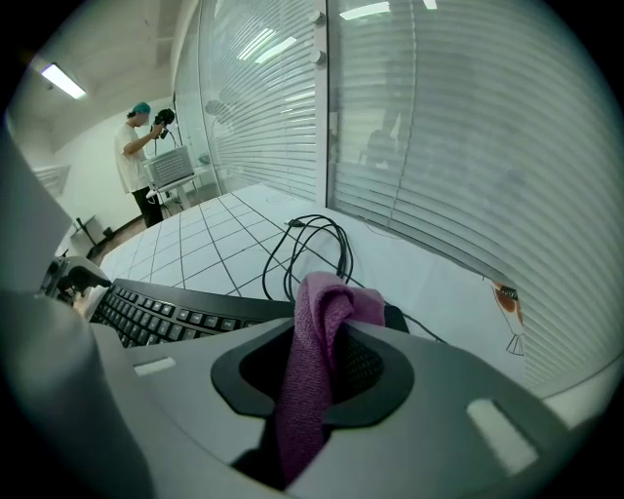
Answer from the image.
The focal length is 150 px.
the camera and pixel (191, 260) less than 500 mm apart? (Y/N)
Y

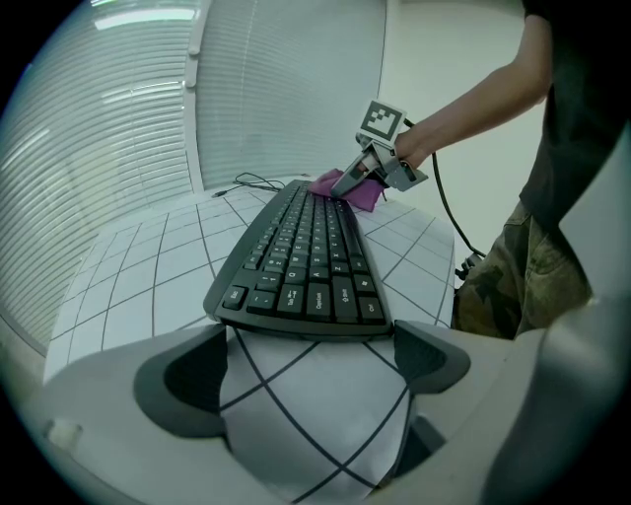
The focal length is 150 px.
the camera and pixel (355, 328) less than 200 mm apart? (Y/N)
Y

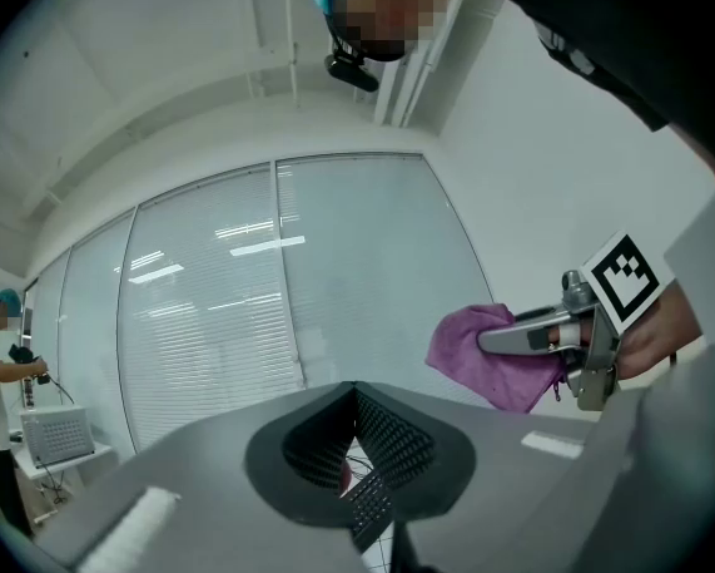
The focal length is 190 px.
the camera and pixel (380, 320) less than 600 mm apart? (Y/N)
N

